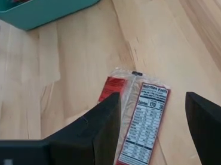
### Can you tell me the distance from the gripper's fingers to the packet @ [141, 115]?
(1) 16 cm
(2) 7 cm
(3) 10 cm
(1)

